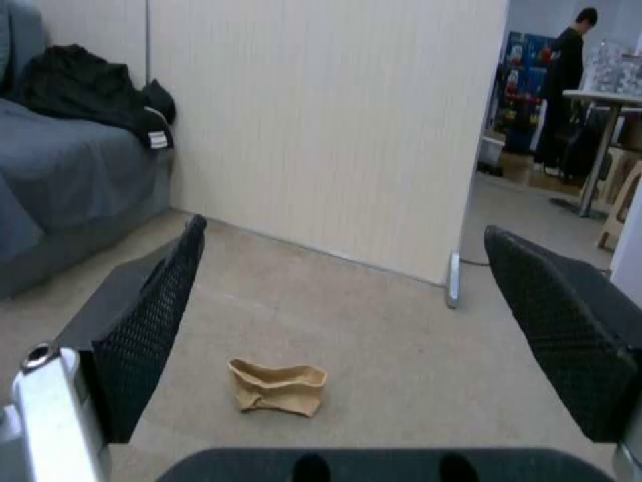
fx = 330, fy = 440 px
- camera depth of the surface at x=116, y=71: 126.3 centimeters
- depth margin the surface at x=607, y=140 over the surface at x=392, y=20: 183.4 centimeters
- d_depth(the surface at x=255, y=267, the surface at x=418, y=417): 42.9 centimeters
- the surface at x=436, y=128 depth from viewpoint: 117.4 centimeters
- distance camera to the surface at x=578, y=175: 436.3 centimeters
- true distance the surface at x=255, y=267 to the surface at x=392, y=20: 79.8 centimeters
